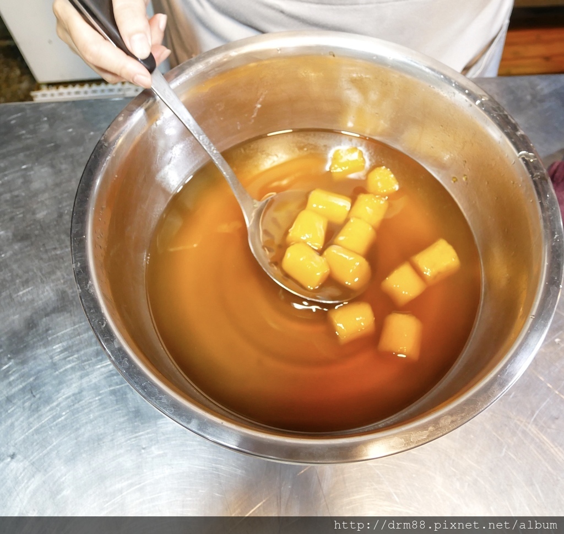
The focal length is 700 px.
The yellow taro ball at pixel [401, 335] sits 43.9cm from the camera.
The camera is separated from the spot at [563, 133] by 51.5cm.
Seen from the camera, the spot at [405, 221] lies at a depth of 49.1cm.
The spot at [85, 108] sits 52.4cm from the camera.
